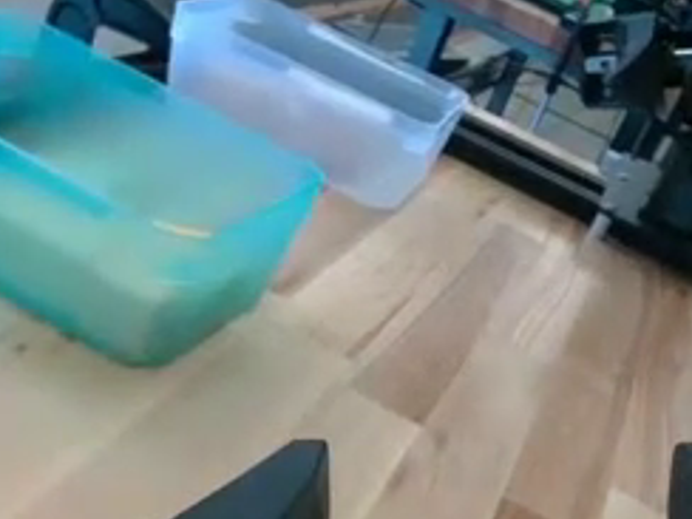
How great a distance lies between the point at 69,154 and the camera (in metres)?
0.490

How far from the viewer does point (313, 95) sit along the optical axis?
58.5cm

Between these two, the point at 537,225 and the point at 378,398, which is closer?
the point at 378,398

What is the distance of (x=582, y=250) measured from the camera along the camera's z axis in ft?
2.186

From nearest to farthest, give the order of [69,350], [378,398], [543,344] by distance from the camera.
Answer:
[69,350], [378,398], [543,344]

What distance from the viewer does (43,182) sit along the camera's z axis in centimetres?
34.8

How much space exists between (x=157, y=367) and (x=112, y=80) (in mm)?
166

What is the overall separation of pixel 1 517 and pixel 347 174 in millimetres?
358

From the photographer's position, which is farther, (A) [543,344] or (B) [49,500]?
(A) [543,344]

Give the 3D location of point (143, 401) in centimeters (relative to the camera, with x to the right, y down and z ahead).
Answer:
(-7.7, 5.5, 35.6)

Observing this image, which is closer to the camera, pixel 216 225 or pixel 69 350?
pixel 69 350

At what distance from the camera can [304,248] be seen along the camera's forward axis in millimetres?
515

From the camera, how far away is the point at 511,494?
379mm

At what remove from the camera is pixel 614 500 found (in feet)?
1.308

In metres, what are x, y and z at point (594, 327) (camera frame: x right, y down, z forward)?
(0.154, 0.042, 0.557)

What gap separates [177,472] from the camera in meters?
0.327

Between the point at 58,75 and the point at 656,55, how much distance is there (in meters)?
0.349

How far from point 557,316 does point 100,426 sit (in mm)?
306

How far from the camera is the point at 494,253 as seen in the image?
0.604 metres

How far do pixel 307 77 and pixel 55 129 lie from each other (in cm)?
16.3

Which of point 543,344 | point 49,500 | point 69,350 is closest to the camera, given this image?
point 49,500

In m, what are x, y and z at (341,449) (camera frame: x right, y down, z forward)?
(-0.001, 0.077, 0.369)

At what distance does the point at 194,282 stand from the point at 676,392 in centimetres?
30.5
